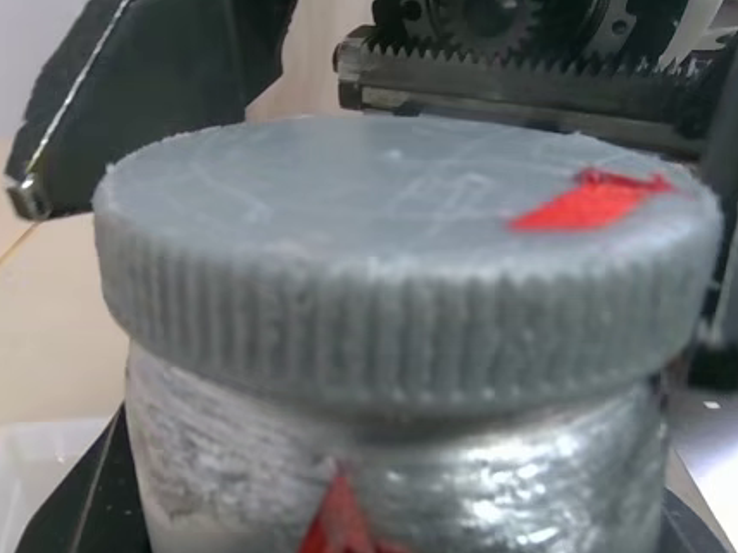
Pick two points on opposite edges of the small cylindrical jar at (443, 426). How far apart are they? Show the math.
Actual size: about 4.7 cm
Endpoints: (129, 421), (662, 430)
Size in pixels = sqrt((662 - 129)^2 + (430 - 421)^2) = 533 px
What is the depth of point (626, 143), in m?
0.104
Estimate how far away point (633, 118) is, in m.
0.100
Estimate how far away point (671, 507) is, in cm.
6.9
